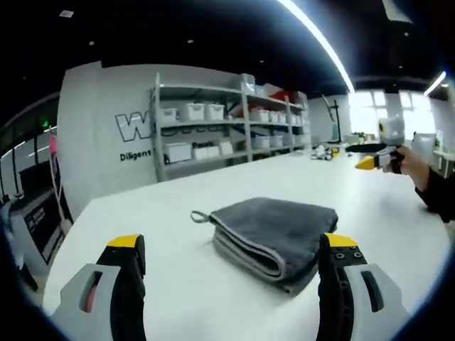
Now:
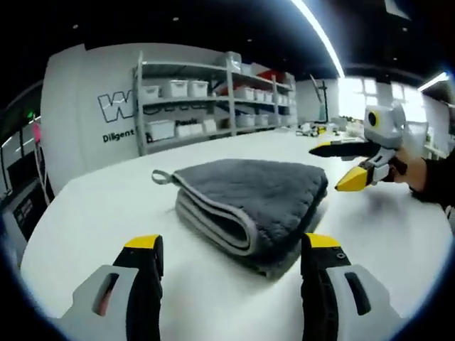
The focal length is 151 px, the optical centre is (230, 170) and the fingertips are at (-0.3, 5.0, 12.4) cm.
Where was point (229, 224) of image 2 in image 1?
[264, 259]
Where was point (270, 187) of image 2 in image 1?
[292, 228]
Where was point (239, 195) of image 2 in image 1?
[269, 235]
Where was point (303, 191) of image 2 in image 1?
[318, 231]
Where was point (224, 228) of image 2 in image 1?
[259, 261]
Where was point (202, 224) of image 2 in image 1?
[238, 258]
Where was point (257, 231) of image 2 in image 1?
[285, 264]
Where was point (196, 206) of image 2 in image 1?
[234, 243]
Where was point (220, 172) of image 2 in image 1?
[250, 213]
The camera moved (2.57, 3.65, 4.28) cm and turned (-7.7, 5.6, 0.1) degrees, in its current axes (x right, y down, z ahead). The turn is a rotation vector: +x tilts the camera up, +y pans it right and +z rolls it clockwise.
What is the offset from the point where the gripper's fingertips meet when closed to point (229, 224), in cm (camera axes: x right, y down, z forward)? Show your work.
Match in image 1: (264, 259)
Lens distortion: too large to triangulate
Depth by eye ≈ 13.3 cm
Right of the camera ≈ -0.1 cm
Down from the camera ≈ 5.0 cm
Offset = (right, down, depth) - fingertips = (-0.1, 5.0, 13.3) - (-0.3, 5.0, 12.4) = (0.2, 0.0, 0.9) cm
If I closed now, would that point be between the fingertips? maybe
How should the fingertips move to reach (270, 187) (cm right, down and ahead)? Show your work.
Match in image 1: (292, 228)
Lens distortion: too large to triangulate
Depth by eye ≈ 15.8 cm
Right of the camera = (x - centre x) * depth / focal length = (270 - 230) * 15.8 / 151 = 4.2 cm
Down from the camera = (y - centre y) * depth / focal length = (187 - 170) * 15.8 / 151 = 1.8 cm
Offset = (right, down, depth) - fingertips = (4.2, 1.8, 15.8) - (-0.3, 5.0, 12.4) = (4.5, -3.2, 3.4) cm
If I closed now, would that point be between the fingertips? no
